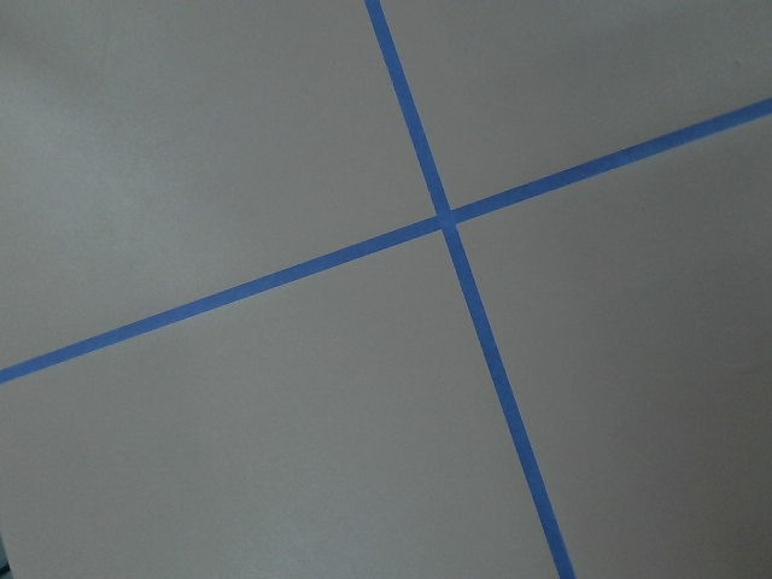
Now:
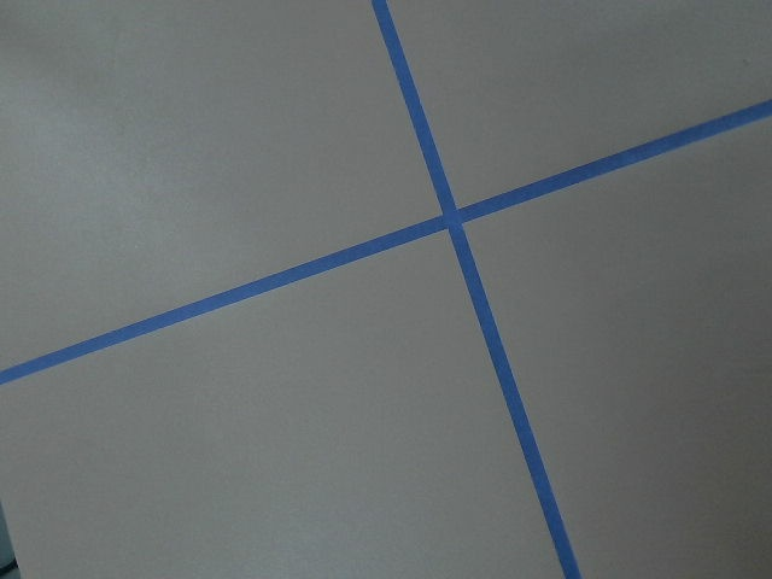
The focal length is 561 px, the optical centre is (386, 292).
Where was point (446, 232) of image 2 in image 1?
[441, 232]
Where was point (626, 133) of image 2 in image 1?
[620, 133]
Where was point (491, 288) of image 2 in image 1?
[485, 289]
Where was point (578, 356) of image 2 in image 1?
[572, 357]
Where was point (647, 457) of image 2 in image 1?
[640, 458]
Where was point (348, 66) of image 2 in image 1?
[341, 66]
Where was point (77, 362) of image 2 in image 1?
[69, 364]
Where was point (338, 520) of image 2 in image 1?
[332, 521]
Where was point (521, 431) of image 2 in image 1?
[515, 431]
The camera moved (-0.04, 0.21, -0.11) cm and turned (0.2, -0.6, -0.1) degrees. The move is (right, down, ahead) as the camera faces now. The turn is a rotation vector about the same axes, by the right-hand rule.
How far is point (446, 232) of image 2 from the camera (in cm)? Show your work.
Same point in image 1: (441, 232)
Lens distortion: small
Corrected for the turn = (441, 232) rotated by (-0.2, 0.6, 0.1) degrees = (447, 234)
Parallax in y = 234 - 232 = 2 px, too small to triangulate
Estimated depth ≈ 38.4 cm
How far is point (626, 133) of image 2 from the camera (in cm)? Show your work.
Same point in image 1: (620, 133)
Lens distortion: small
Corrected for the turn = (620, 133) rotated by (-0.2, 0.6, 0.1) degrees = (627, 135)
Parallax in y = 135 - 133 = 2 px, too small to triangulate
Estimated depth ≈ 36.7 cm
